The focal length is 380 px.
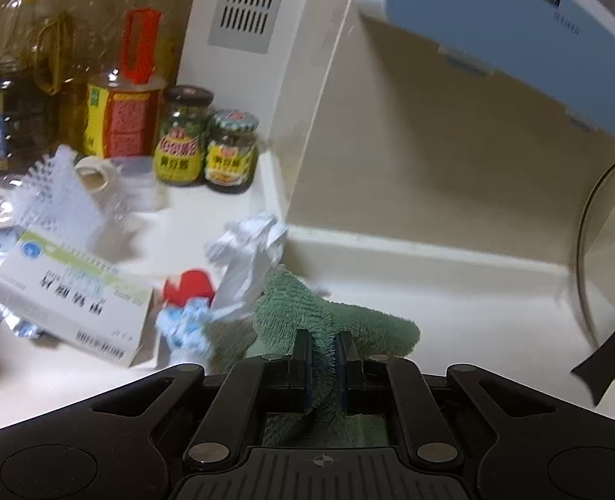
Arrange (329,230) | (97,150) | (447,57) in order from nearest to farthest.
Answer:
1. (447,57)
2. (329,230)
3. (97,150)

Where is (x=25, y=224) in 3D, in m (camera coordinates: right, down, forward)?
(-0.277, -0.025, 0.309)

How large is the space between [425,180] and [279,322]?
0.274m

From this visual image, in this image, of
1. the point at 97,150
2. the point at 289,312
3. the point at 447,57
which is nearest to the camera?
the point at 289,312

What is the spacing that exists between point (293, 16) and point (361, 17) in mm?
230

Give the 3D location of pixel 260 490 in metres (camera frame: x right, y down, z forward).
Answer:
(-0.007, 0.034, 0.048)

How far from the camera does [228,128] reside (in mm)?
456

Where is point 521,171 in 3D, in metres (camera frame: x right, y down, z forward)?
(0.232, -0.086, 0.373)

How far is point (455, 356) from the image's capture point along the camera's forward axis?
0.365 m

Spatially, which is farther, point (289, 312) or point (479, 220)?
point (479, 220)

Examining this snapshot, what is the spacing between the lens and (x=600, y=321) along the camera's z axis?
43.4 centimetres

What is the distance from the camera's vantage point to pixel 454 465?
0.170ft

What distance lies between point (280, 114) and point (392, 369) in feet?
1.437

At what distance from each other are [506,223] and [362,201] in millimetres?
189

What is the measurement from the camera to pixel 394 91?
305 mm

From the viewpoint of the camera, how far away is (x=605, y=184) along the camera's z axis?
1.304 feet

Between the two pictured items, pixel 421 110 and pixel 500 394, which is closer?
pixel 500 394

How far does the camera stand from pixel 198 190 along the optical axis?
0.500 m

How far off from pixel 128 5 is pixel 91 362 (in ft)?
1.292

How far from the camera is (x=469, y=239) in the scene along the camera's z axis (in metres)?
0.420

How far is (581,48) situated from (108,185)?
457 mm

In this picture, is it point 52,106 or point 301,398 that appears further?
point 52,106

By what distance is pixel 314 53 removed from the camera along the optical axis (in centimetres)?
34.4
